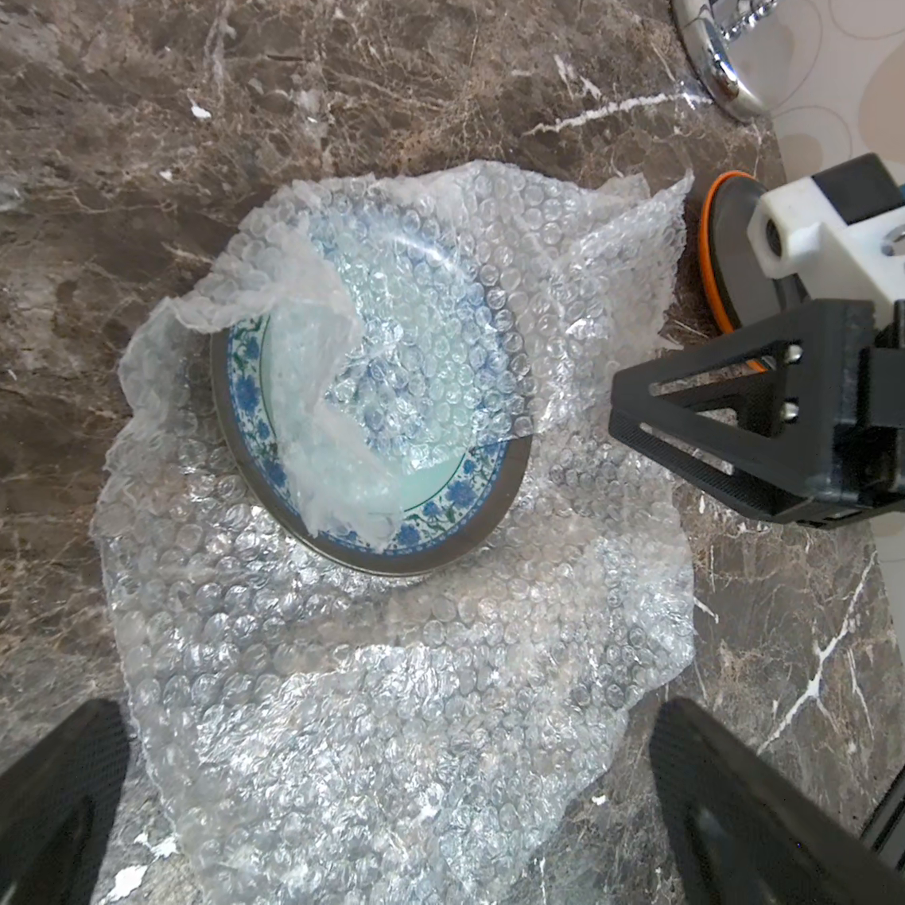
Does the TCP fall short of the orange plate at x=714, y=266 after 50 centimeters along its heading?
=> No.
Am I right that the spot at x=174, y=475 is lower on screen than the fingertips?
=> No.
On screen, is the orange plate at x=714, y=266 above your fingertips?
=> Yes.
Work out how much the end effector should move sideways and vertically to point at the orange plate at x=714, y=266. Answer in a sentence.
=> Before approaching the orange plate at x=714, y=266, the arm must first move 22.2 centimeters to the right and 1.7 centimeters up.
